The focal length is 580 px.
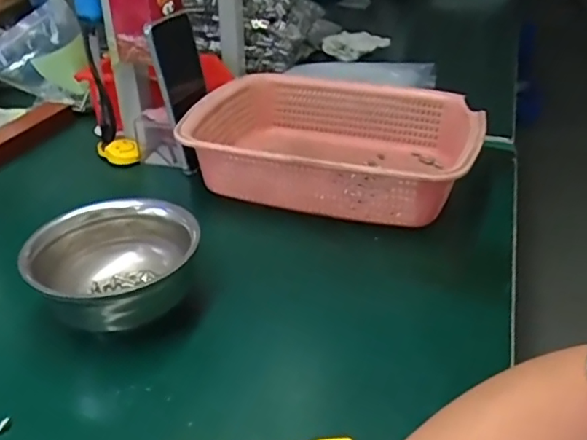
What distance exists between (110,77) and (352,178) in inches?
13.81

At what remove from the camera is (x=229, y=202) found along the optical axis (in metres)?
0.595

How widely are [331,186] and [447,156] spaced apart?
206 millimetres

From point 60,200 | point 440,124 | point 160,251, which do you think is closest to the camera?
point 160,251

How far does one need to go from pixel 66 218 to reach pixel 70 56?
0.424 m

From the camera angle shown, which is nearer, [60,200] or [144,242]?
[144,242]

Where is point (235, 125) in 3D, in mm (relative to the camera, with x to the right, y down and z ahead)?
(-73, -119, 727)

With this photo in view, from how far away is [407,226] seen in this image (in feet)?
1.803

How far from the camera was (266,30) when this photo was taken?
90.4 cm

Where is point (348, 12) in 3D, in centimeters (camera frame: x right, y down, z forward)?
(16.2, -61.1, 169.7)

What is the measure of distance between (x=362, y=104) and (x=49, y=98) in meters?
0.443

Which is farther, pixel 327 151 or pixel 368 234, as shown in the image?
pixel 327 151

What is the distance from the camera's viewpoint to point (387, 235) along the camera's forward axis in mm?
549

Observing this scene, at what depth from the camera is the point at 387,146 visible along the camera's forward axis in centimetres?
69.9

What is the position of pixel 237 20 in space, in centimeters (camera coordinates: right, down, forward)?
(-8.8, -31.3, 90.2)

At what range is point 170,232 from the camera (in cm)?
48.0

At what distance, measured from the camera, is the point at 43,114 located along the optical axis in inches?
30.95

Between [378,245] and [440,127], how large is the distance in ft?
0.666

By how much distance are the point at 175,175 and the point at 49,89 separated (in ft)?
0.911

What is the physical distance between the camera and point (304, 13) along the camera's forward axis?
0.973 meters

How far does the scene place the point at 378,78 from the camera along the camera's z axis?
0.896m

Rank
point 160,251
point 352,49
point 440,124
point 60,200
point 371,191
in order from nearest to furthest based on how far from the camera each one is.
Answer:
point 160,251, point 371,191, point 440,124, point 60,200, point 352,49
